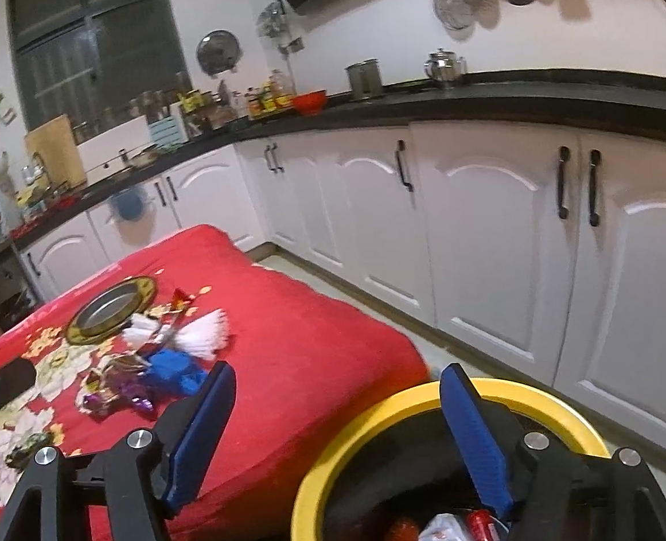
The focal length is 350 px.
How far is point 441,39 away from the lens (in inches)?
41.56

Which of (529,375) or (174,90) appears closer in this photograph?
(529,375)

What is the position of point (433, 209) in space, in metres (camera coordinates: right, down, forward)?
(0.233, -0.142, 0.789)

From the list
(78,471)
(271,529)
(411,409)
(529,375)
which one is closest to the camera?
(78,471)

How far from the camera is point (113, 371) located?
292mm

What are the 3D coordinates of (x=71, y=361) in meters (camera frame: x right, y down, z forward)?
(-0.388, 0.131, 0.403)

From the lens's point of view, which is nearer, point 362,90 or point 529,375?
point 529,375

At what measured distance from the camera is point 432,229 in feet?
2.703

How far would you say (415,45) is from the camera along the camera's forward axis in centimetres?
116.1

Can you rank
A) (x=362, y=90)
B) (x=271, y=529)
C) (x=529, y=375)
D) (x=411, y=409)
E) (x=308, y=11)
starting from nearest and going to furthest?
(x=271, y=529) < (x=411, y=409) < (x=529, y=375) < (x=362, y=90) < (x=308, y=11)

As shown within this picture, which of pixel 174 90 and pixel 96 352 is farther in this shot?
pixel 174 90

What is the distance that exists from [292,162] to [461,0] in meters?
0.875

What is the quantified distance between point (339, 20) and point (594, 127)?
148.0 centimetres

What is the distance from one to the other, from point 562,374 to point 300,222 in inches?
44.99

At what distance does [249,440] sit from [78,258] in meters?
1.636

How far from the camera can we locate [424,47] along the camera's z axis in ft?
3.735

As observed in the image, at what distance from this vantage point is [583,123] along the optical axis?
394 mm

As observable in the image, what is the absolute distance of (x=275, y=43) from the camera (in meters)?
1.905

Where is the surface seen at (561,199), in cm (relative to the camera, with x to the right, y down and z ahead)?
(37.6, -11.9, 48.3)

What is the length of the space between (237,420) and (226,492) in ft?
0.219

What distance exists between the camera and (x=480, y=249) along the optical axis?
0.719 m

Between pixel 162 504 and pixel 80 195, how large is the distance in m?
1.872

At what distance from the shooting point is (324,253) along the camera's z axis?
1.429 meters
